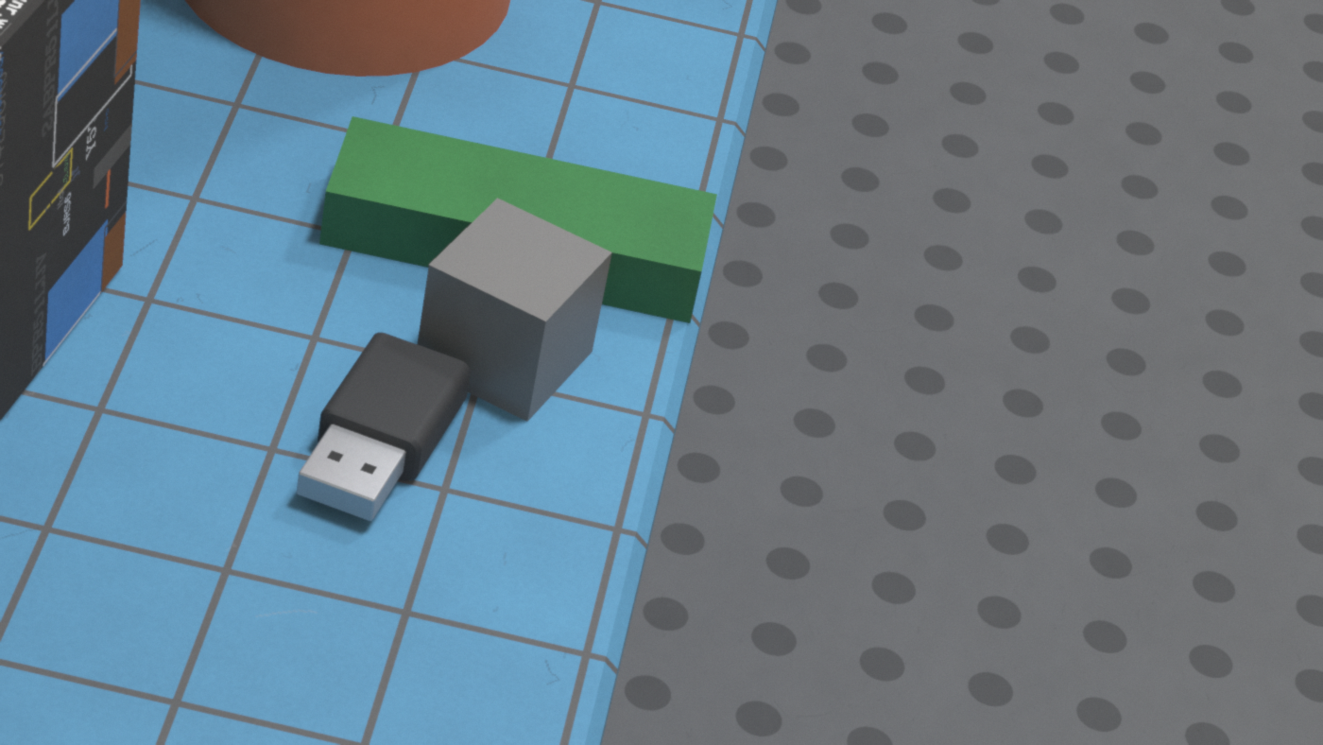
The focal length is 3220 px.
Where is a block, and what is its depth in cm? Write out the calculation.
Pixel: (515, 305)
Edges: (470, 393), (550, 223)
Apparent size = sqrt((550 - 470)**2 + (393 - 223)**2) = 188 px
Real size ~ 2.9 cm
Depth = focal length * real size / apparent size = 3220 * 2.9 / 188 = 49.7 cm
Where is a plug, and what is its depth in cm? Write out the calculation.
Pixel: (382, 424)
Edges: (331, 397), (428, 457)
Apparent size = sqrt((428 - 331)**2 + (457 - 397)**2) = 114 px
Real size ~ 1.7 cm
Depth = focal length * real size / apparent size = 3220 * 1.7 / 114 = 48.0 cm
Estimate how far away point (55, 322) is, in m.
0.479
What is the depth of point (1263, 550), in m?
1.749
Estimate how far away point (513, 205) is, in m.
0.511
